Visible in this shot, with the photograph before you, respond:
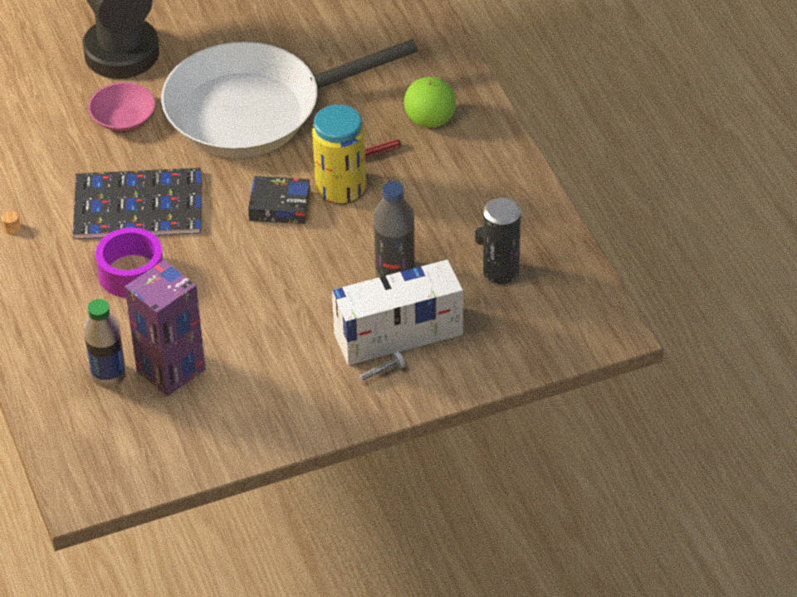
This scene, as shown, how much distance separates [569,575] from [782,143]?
44.49 inches

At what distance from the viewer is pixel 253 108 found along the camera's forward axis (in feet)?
13.253

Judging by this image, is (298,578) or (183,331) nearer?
(183,331)

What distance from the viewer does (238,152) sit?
3.946 metres

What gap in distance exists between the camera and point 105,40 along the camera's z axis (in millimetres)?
4072

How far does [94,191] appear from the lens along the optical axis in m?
3.910

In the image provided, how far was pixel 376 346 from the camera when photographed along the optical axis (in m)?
3.670

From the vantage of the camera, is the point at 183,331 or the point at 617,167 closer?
the point at 183,331

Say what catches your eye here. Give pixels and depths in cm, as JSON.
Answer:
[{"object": "book", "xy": [138, 202], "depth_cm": 389.3}, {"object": "bowl", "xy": [121, 106], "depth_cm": 404.7}]

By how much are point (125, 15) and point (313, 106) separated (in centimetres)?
32.6

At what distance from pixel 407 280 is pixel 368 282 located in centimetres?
5.5

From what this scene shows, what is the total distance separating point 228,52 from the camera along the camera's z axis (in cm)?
408.4

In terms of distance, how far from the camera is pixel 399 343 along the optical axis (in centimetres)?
368.3

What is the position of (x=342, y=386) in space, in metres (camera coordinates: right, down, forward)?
(-0.079, 0.124, 3.654)

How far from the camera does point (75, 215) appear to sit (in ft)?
12.718

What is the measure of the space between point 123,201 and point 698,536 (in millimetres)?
1182

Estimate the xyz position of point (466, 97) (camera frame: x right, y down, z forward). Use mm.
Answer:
(106, -314, 4054)

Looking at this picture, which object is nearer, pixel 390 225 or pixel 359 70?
pixel 390 225
